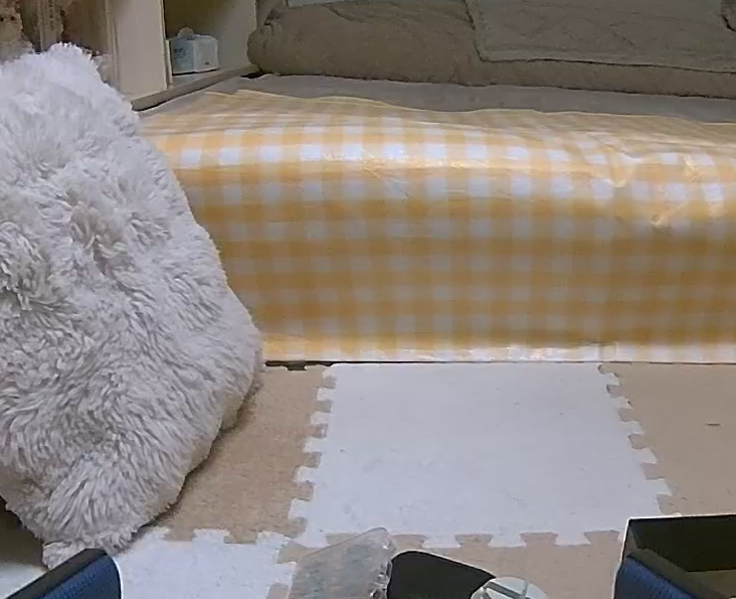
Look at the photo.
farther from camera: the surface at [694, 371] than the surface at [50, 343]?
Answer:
Yes.
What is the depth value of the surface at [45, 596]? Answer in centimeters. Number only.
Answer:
10.8
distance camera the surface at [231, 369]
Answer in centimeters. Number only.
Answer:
64.9
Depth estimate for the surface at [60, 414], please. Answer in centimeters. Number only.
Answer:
48.7
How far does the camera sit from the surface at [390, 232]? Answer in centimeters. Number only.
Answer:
74.3
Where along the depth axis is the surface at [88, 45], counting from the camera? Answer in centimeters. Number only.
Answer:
107.4
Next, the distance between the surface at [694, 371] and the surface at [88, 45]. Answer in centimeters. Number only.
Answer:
97.3
